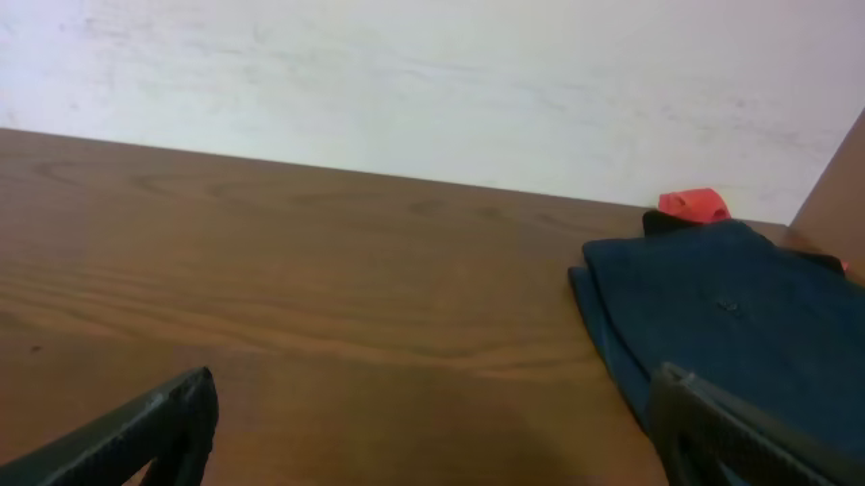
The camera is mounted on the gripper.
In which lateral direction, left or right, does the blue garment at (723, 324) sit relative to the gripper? Right!
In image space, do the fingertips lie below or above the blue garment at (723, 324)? Below.
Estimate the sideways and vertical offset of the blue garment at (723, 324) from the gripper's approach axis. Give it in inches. 9.2in right, 5.3in down.
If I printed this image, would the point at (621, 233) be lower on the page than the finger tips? No.
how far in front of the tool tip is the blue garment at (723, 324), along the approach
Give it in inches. About 8.6in.
